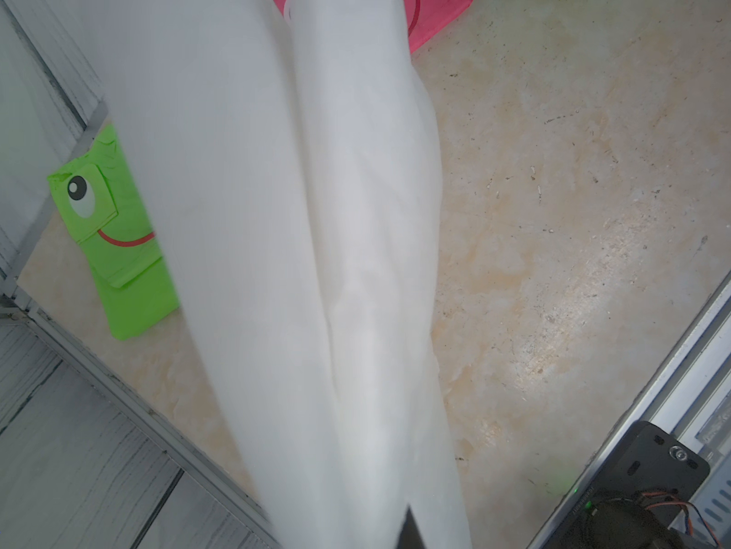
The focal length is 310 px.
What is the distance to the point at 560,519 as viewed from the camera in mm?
308

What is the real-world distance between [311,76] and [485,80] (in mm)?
360

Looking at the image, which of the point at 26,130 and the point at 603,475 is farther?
the point at 26,130

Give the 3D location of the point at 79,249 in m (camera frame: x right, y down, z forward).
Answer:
(-0.386, -0.031, 0.398)

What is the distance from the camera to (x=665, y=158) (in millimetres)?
323

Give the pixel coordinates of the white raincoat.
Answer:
(309, 239)

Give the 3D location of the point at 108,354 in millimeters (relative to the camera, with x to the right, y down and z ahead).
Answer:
(-339, 99, 387)

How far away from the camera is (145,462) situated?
14.28 inches

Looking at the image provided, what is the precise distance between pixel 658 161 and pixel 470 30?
9.03 inches

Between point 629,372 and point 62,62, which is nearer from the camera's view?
point 629,372

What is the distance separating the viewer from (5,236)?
0.384m

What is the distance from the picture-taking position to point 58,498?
301 millimetres

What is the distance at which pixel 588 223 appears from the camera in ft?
1.072

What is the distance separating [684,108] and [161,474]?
69.0 centimetres

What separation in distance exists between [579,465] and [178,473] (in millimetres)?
461

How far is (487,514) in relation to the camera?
0.318 meters

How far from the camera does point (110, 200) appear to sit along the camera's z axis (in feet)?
1.216

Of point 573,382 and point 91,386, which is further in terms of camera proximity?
point 91,386
